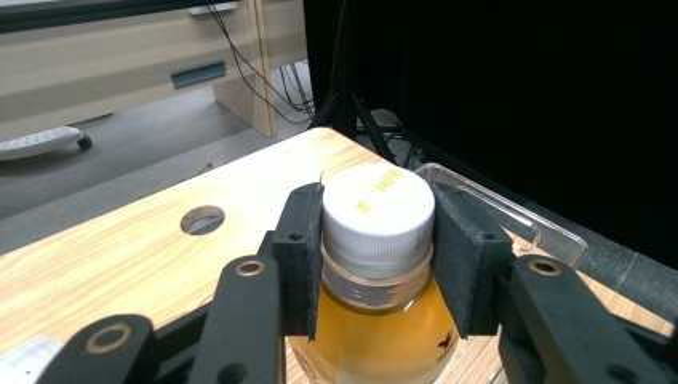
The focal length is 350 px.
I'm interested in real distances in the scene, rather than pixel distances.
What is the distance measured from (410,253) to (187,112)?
6.881 feet

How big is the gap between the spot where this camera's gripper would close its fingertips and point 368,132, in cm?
139.0

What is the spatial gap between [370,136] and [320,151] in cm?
99.4

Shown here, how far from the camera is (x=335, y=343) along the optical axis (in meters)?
0.085

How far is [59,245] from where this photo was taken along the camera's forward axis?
369 millimetres

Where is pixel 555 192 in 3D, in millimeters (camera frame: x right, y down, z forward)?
(750, 2, 1197)

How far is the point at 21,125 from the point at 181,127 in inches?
29.63

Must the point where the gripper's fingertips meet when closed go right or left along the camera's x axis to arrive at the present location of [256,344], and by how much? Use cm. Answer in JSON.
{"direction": "left", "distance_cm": 2.2}

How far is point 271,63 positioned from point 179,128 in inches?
24.72

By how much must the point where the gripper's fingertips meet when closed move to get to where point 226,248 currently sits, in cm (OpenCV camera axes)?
(-12.9, 5.2, 25.3)

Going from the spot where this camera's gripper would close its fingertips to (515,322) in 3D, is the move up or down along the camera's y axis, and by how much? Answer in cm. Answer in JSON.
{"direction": "down", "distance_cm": 1.8}

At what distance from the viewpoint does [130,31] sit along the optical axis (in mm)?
1150

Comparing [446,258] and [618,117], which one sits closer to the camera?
[446,258]

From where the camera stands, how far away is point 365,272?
0.266ft

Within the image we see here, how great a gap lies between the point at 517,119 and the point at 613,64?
0.299 m

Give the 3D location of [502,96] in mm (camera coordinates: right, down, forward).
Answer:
(560, -328, 1185)

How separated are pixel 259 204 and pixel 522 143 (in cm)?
109.0

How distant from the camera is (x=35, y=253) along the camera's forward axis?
1.183 ft

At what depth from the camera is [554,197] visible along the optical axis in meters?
1.208

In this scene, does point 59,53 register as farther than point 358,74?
No

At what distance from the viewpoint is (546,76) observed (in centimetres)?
105.7

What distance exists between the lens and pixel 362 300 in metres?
0.083

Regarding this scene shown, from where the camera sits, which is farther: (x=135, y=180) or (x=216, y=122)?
(x=216, y=122)

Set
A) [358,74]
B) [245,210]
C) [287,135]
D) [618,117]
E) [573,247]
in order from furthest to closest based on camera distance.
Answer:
[287,135] → [358,74] → [618,117] → [245,210] → [573,247]

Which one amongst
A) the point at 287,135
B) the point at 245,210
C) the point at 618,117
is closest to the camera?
the point at 245,210

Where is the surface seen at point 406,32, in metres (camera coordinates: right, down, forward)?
(0.264, -0.624, 1.354)

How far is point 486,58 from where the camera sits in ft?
3.828
